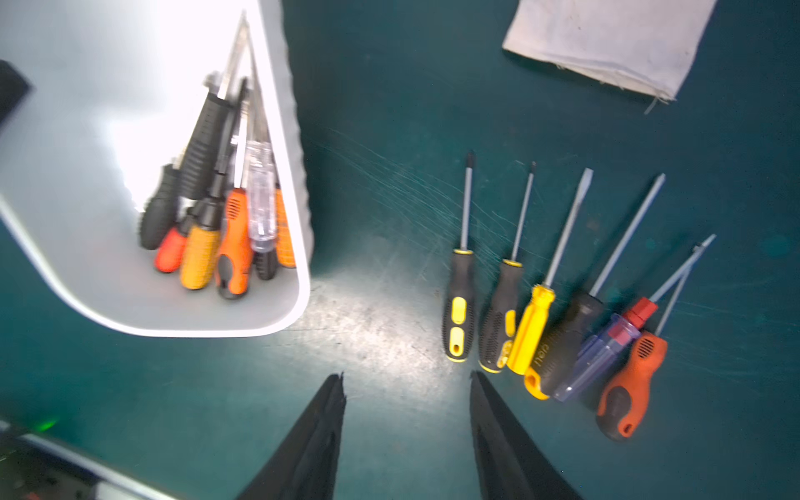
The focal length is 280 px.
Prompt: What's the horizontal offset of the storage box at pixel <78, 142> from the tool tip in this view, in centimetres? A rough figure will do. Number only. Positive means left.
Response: 26

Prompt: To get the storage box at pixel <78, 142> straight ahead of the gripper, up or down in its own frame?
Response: up

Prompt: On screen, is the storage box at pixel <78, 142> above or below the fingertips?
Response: above

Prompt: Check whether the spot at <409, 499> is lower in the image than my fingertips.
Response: yes

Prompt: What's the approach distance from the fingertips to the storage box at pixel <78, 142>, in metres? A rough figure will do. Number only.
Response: 0.17

